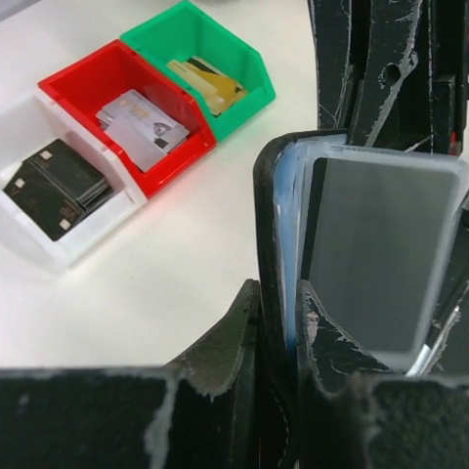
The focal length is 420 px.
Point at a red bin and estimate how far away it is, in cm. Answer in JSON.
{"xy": [82, 83], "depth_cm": 51.5}
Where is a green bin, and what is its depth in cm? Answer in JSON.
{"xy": [165, 29], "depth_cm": 57.1}
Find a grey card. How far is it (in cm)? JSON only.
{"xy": [380, 254], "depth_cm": 14.1}
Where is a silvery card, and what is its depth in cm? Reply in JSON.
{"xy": [141, 122], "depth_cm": 54.6}
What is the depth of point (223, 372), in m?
0.073
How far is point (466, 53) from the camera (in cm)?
19.1
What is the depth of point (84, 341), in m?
0.449
